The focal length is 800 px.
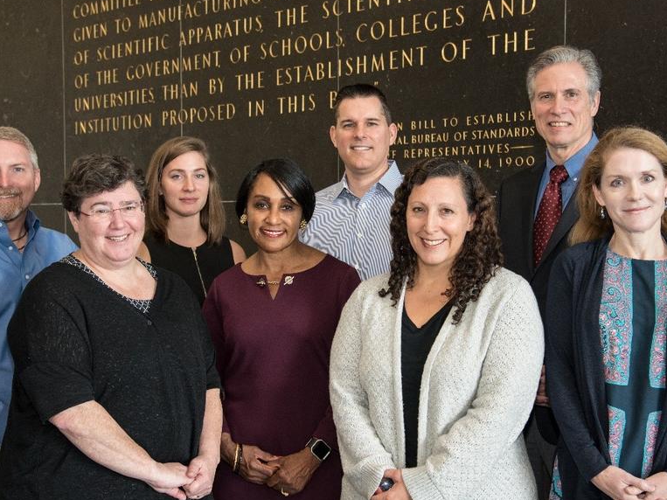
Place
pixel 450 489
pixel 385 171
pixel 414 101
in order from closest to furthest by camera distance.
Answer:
pixel 450 489, pixel 385 171, pixel 414 101

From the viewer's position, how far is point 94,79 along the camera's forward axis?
5.88m

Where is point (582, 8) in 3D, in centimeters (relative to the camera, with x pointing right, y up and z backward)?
(109, 105, -352)

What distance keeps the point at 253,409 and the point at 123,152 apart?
3.67m

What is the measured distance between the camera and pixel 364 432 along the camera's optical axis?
2.10 metres

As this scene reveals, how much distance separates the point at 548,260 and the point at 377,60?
2.02 metres

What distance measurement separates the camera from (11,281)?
259 centimetres

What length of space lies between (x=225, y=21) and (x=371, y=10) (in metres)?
1.17

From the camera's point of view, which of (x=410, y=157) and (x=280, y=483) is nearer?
(x=280, y=483)

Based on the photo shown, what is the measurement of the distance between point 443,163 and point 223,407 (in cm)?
104

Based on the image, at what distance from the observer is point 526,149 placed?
3697mm

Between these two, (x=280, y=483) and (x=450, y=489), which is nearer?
(x=450, y=489)

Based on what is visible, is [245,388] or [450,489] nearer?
[450,489]

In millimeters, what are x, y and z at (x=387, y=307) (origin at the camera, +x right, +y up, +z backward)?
(145, -153, -2160)

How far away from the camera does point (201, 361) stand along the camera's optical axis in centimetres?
218

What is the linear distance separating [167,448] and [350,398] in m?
0.50

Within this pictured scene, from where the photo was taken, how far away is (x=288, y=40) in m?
4.72

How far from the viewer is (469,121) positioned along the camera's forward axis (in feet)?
12.8

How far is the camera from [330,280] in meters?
2.51

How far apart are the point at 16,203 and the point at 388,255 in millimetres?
1320

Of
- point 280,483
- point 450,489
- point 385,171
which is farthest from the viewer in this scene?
point 385,171

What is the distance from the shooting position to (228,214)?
514 centimetres

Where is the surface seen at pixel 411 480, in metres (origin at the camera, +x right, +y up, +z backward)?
(0.19, -0.56, -1.98)
